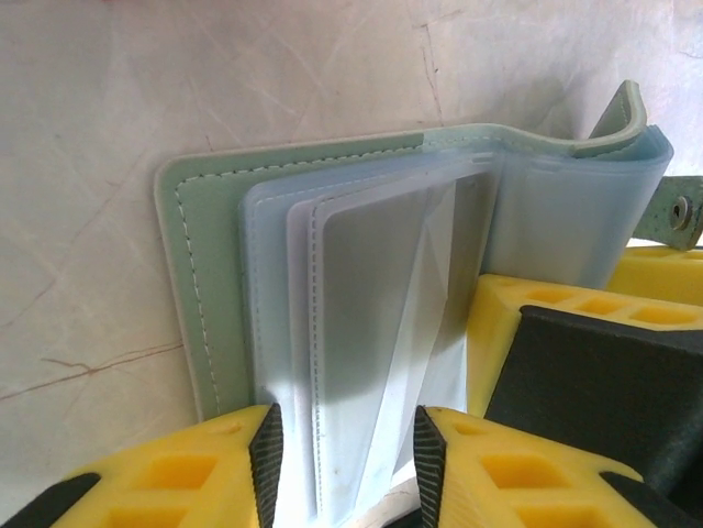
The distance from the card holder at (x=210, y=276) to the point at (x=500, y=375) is 2.6 in.
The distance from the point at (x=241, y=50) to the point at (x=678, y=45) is 6.8 in.
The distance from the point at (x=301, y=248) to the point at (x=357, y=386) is 1.5 in.
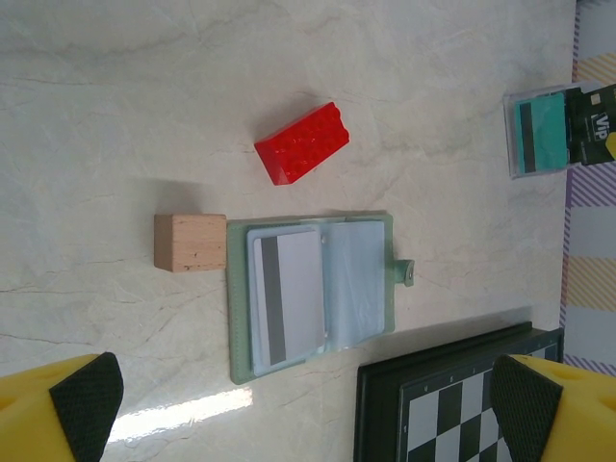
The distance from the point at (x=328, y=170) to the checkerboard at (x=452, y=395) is 9.0 in.
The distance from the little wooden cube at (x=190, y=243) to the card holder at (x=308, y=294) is 4.2 in.
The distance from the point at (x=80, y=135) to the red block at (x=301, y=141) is 5.0 in.
